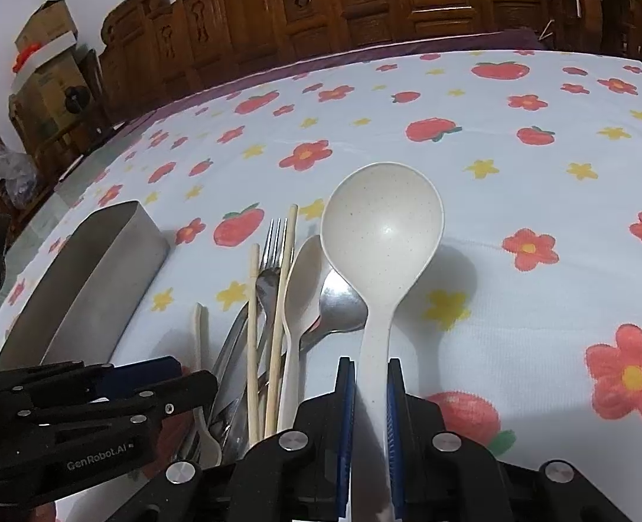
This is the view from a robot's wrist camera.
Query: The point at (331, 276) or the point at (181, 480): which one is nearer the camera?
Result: the point at (181, 480)
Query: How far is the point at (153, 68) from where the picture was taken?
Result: 147.1 cm
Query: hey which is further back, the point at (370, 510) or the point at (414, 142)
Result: the point at (414, 142)
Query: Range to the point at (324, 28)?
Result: 109.7 cm
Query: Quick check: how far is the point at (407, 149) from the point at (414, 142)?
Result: 1.4 cm
